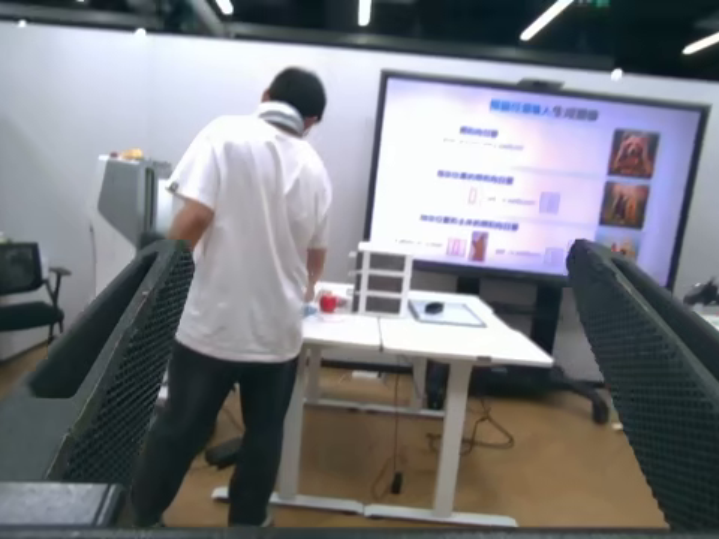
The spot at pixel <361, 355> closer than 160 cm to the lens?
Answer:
No.
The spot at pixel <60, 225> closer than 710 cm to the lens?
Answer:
Yes.
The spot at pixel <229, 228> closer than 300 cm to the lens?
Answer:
Yes.
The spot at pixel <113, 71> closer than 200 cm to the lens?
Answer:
No.
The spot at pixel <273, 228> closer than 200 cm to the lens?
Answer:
Yes.
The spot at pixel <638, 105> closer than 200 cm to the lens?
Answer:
No.
